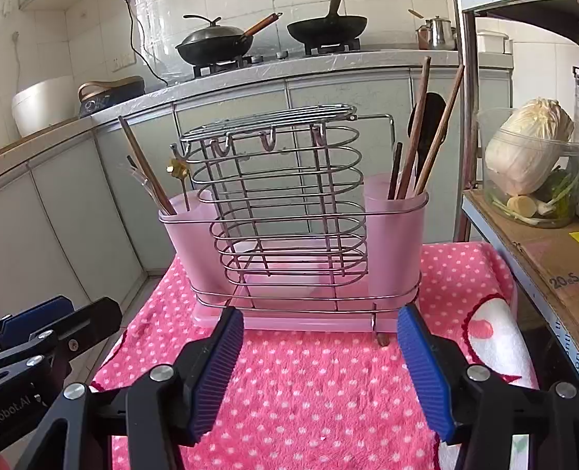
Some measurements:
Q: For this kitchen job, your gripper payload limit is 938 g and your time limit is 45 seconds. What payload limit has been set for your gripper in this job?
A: Your gripper payload limit is 938 g.
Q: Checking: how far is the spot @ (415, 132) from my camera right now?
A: 8.6 in
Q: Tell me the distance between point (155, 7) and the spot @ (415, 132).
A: 68.6 in
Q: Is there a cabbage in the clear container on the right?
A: Yes, there is.
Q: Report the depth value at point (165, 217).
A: 12.7 in
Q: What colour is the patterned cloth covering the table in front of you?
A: The cloth is pink with small white dots.
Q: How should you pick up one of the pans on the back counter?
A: Grip its long handle and keep it level.
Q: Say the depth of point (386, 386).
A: 11.0 in
